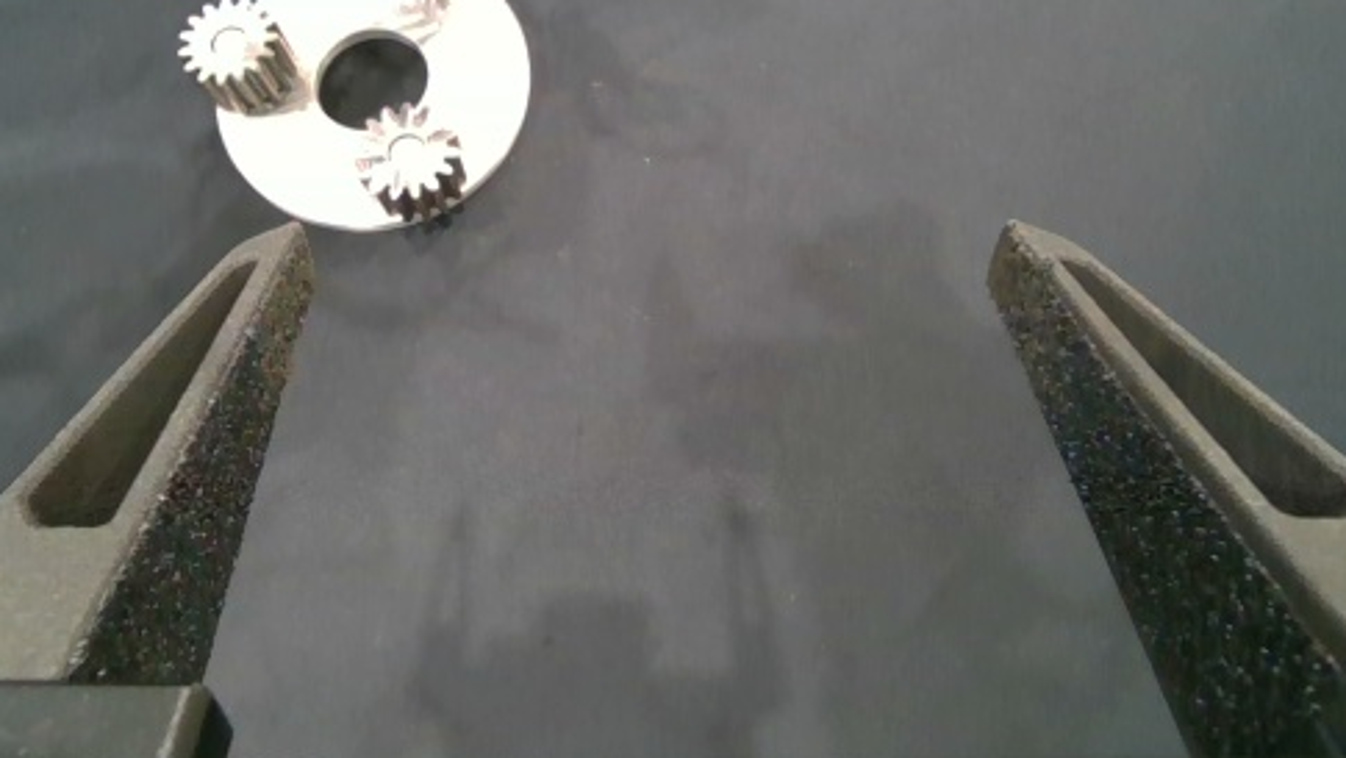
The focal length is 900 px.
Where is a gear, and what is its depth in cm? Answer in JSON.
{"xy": [237, 54], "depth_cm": 37.5}
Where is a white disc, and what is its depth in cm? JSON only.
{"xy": [342, 1], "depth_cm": 41.4}
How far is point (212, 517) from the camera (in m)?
0.090
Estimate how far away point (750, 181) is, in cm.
38.5
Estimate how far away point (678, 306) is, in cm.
36.9
